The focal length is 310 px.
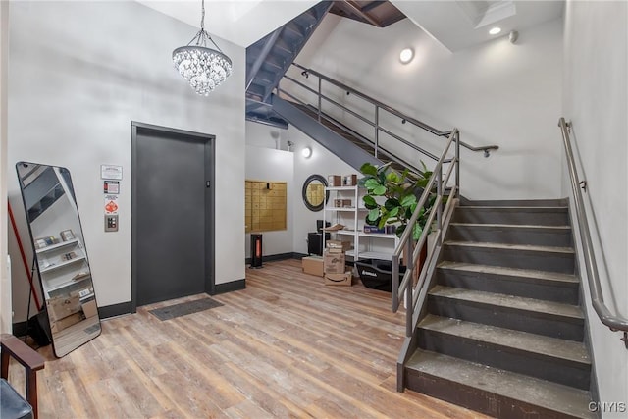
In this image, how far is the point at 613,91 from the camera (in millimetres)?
1445

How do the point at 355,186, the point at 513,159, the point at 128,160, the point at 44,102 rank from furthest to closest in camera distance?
1. the point at 355,186
2. the point at 513,159
3. the point at 128,160
4. the point at 44,102

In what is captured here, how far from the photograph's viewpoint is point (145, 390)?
215 centimetres

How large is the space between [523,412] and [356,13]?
6040mm

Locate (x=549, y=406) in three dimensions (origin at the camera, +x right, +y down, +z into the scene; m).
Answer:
(1.33, 1.11, 1.73)

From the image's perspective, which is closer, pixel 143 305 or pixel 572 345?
pixel 572 345

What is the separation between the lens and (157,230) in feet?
12.9

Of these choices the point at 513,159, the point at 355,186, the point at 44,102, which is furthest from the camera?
the point at 355,186

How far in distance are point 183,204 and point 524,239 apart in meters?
4.00

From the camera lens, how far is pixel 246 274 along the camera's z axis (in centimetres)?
569

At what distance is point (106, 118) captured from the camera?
3383 millimetres

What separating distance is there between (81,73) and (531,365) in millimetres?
4738

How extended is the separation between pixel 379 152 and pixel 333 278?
2.31 meters

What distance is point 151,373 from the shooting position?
2.36 meters

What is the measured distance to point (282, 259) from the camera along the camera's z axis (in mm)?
7188

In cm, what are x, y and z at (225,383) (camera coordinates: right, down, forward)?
(-65, 127, 224)

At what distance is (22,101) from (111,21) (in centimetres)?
130

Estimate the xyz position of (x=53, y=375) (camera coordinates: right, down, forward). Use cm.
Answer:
(-198, 126, 232)

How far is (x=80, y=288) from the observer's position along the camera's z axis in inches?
121

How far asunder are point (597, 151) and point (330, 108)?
17.6 ft

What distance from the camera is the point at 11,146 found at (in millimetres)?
2832

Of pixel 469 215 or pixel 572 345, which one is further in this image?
pixel 469 215

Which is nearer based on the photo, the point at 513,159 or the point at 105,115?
the point at 105,115
